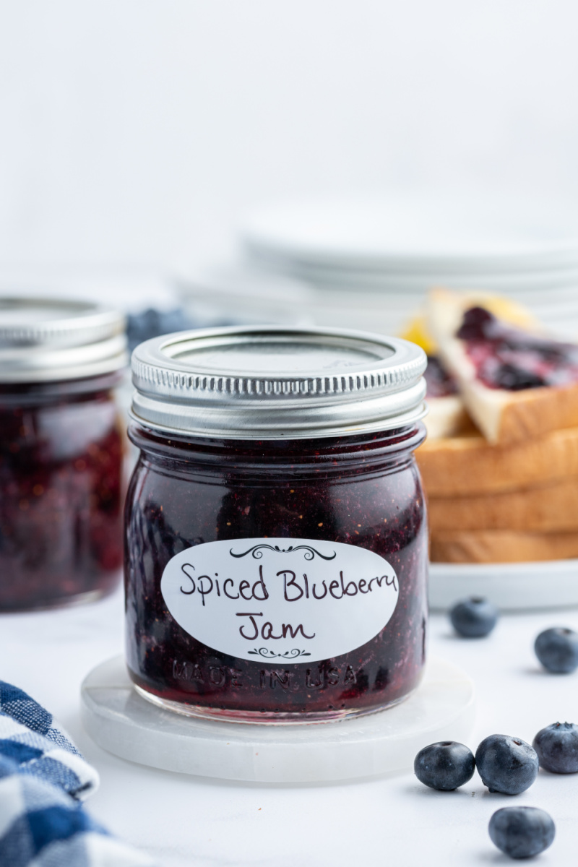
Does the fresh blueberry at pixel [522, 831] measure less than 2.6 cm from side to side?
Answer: yes
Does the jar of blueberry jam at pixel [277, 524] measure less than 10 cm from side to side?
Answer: yes
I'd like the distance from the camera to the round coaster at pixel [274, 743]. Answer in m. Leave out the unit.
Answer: 0.412
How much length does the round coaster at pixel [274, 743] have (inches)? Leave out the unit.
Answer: 3.8
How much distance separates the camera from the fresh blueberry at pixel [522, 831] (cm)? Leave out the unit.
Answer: 37.8
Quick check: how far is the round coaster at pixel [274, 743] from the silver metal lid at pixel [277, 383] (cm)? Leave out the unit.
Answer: 8.9
